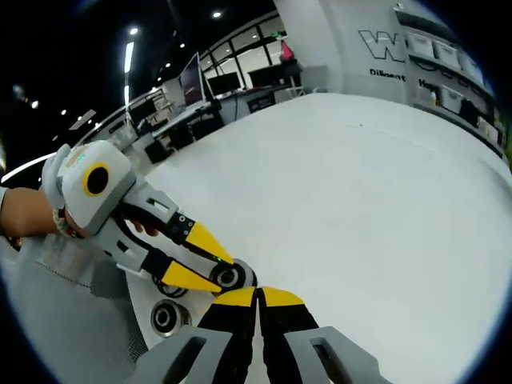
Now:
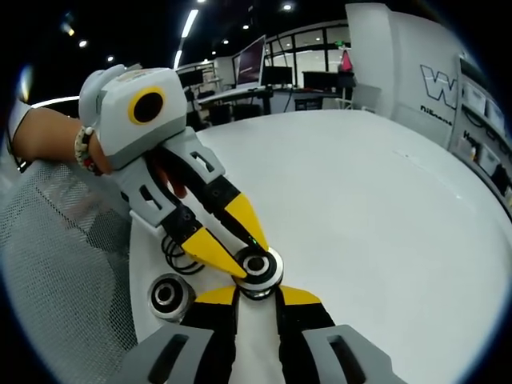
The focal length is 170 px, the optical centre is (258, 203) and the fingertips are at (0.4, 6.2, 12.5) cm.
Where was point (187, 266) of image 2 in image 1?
[175, 290]
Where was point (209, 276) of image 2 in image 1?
[194, 295]
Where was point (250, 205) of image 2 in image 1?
[206, 230]
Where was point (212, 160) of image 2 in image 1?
[165, 201]
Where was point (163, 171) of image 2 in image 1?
[132, 220]
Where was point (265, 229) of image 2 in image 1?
[225, 245]
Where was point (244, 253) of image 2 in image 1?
[216, 270]
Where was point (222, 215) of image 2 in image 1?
[187, 245]
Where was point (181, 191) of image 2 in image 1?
[152, 232]
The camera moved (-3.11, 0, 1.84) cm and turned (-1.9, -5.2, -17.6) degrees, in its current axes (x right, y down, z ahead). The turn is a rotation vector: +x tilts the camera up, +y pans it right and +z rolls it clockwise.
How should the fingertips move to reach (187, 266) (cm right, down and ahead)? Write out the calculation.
Same point in image 1: (175, 290)
Lens distortion: too large to triangulate
Depth ≈ 14.5 cm
Right of the camera ≈ -6.8 cm
Down from the camera ≈ 6.0 cm
Offset = (right, down, depth) − fingertips = (-6.8, 6.0, 14.5) − (0.4, 6.2, 12.5) = (-7.2, -0.2, 2.0) cm
Between the fingers? no
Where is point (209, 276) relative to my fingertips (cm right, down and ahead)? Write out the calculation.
Same point in image 1: (194, 295)
Lens distortion: too large to triangulate
Depth ≈ 13.9 cm
Right of the camera ≈ -4.4 cm
Down from the camera ≈ 6.6 cm
Offset = (right, down, depth) − fingertips = (-4.4, 6.6, 13.9) − (0.4, 6.2, 12.5) = (-4.8, 0.4, 1.4) cm
Between the fingers? maybe
